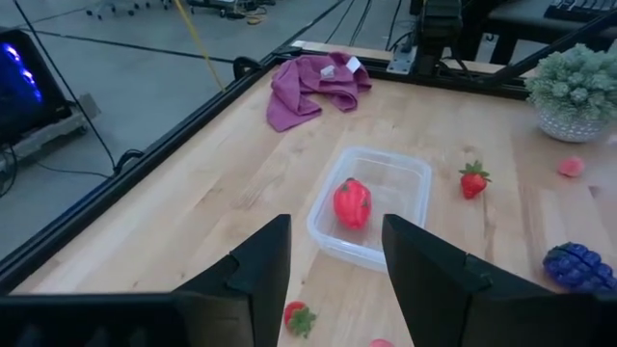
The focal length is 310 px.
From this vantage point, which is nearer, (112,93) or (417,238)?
(417,238)

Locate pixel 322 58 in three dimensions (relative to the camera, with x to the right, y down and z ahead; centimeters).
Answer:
(2.6, -26.2, 69.3)

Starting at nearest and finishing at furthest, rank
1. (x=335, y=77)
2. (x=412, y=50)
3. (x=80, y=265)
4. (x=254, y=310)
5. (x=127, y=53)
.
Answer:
(x=254, y=310), (x=80, y=265), (x=335, y=77), (x=412, y=50), (x=127, y=53)

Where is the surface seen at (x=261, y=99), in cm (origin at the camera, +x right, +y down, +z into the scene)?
(-10.3, -16.0, 65.3)

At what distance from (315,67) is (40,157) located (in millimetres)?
2085

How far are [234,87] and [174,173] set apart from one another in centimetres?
26.3

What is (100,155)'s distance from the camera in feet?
6.27

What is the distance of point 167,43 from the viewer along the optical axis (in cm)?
327.1

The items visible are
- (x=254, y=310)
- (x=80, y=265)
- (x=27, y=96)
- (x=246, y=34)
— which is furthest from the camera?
(x=246, y=34)

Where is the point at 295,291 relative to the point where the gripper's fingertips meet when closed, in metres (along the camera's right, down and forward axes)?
(-0.027, 0.105, 0.227)

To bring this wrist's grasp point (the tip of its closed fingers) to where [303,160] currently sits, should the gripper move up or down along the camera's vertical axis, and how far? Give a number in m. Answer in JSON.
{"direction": "up", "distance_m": 0.044}

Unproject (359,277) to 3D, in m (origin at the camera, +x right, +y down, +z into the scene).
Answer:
(0.054, 0.113, 0.348)

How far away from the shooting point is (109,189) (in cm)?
43.8

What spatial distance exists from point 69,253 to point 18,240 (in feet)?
5.16

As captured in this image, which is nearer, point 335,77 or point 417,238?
point 417,238

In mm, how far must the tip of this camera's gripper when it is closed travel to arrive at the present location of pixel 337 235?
286

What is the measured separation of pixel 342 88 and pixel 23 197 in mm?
1953

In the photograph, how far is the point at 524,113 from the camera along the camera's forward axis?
59.2 cm

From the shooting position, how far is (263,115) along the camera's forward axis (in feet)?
2.00

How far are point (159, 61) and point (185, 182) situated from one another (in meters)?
2.95

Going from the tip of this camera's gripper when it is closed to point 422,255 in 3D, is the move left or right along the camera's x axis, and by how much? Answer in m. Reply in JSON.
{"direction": "right", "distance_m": 0.017}

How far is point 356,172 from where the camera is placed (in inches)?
17.49

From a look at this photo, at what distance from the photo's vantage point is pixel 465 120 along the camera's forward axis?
579mm

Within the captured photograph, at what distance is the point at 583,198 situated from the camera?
428 mm

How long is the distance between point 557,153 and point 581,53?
0.15 m

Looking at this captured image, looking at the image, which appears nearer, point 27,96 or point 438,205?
point 438,205

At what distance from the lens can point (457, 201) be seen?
429mm
